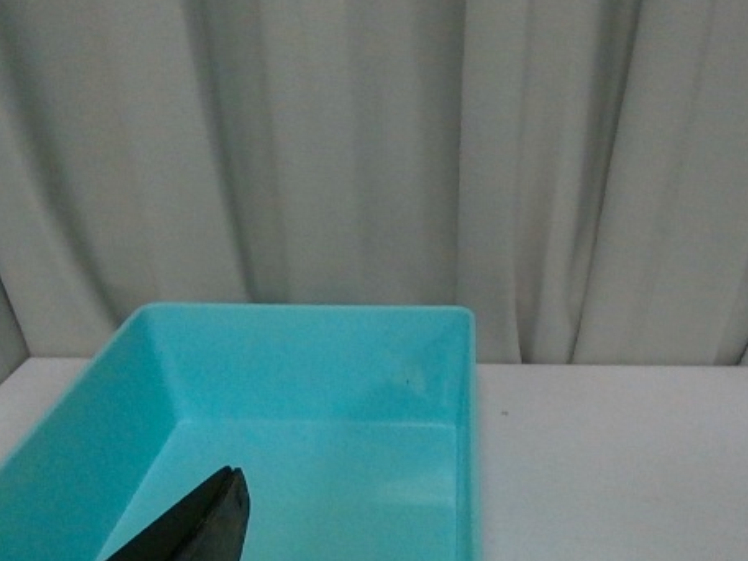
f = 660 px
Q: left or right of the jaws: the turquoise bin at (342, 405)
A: Left
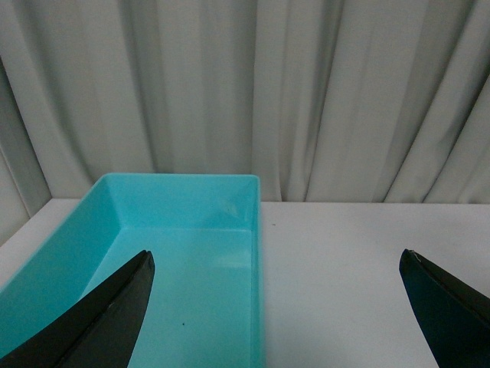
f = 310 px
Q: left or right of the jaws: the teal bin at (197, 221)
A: Left
